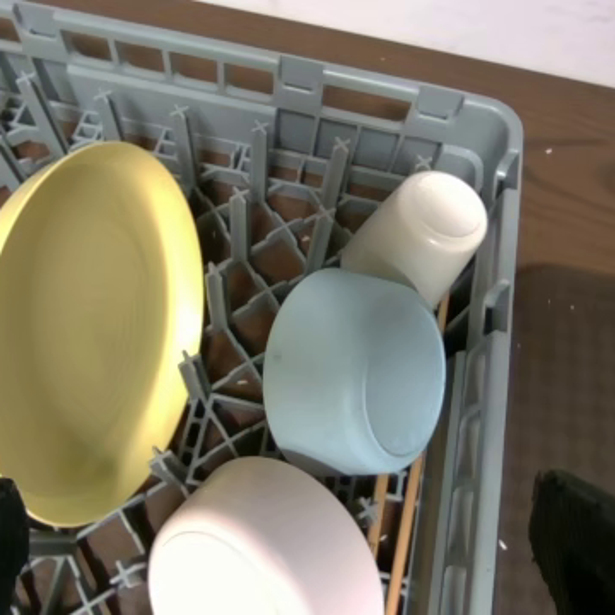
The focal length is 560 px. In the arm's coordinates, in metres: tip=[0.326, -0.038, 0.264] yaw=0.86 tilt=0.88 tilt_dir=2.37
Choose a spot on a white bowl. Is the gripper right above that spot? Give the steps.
White bowl: at (267, 547)
Spot straight below the gripper: (241, 534)
Offset right in the picture ≈ 0.011 m
Offset up in the picture ≈ -0.005 m
Picture right, in the arm's axes = (cos(yaw), sin(yaw)) = (cos(0.86), sin(0.86)) = (0.652, 0.758)
Picture up, in the arm's axes = (-sin(yaw), cos(yaw)) = (-0.758, 0.652)
Move = offset right × picture right + offset up × picture up = 0.011 × (0.652, 0.758) + (-0.005) × (-0.758, 0.652) = (0.011, 0.005) m
Target = tip + move = (0.326, -0.038) + (0.011, 0.005) = (0.337, -0.033) m
Distance to move = √(0.011² + 0.005²) = 0.012 m
Lined up (within 0.02 m)? 0.012 < 0.02, so yes
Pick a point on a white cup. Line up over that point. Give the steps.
White cup: at (426, 231)
Spot straight below the gripper: (241, 534)
Offset right in the picture ≈ 0.100 m
Offset up in the picture ≈ 0.163 m
Picture right, in the arm's axes = (cos(yaw), sin(yaw)) = (cos(0.86), sin(0.86)) = (0.652, 0.758)
Picture up, in the arm's axes = (-sin(yaw), cos(yaw)) = (-0.758, 0.652)
Move = offset right × picture right + offset up × picture up = 0.100 × (0.652, 0.758) + 0.163 × (-0.758, 0.652) = (-0.058, 0.182) m
Target = tip + move = (0.326, -0.038) + (-0.058, 0.182) = (0.268, 0.144) m
Distance to move = √((-0.058)² + 0.182²) = 0.191 m
Lined up before the move (within 0.02 m)? 0.191 ≥ 0.02, so no
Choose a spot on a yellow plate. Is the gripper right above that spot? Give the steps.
Yellow plate: at (79, 325)
Spot straight below the gripper: (241, 534)
Offset right in the picture ≈ -0.085 m
Offset up in the picture ≈ 0.097 m
Picture right, in the arm's axes = (cos(yaw), sin(yaw)) = (cos(0.86), sin(0.86)) = (0.652, 0.758)
Picture up, in the arm's axes = (-sin(yaw), cos(yaw)) = (-0.758, 0.652)
Move = offset right × picture right + offset up × picture up = -0.085 × (0.652, 0.758) + 0.097 × (-0.758, 0.652) = (-0.129, -0.001) m
Target = tip + move = (0.326, -0.038) + (-0.129, -0.001) = (0.197, -0.039) m
Distance to move = √((-0.129)² + (-0.001)²) = 0.129 m
Lined up (within 0.02 m)? 0.129 ≥ 0.02, so no
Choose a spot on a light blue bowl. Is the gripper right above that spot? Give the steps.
Light blue bowl: at (357, 369)
Spot straight below the gripper: (241, 534)
Offset right in the picture ≈ 0.051 m
Offset up in the picture ≈ 0.072 m
Picture right, in the arm's axes = (cos(yaw), sin(yaw)) = (cos(0.86), sin(0.86)) = (0.652, 0.758)
Picture up, in the arm's axes = (-sin(yaw), cos(yaw)) = (-0.758, 0.652)
Move = offset right × picture right + offset up × picture up = 0.051 × (0.652, 0.758) + 0.072 × (-0.758, 0.652) = (-0.021, 0.086) m
Target = tip + move = (0.326, -0.038) + (-0.021, 0.086) = (0.305, 0.048) m
Distance to move = √((-0.021)² + 0.086²) = 0.089 m
Lined up (within 0.02 m)? 0.089 ≥ 0.02, so no
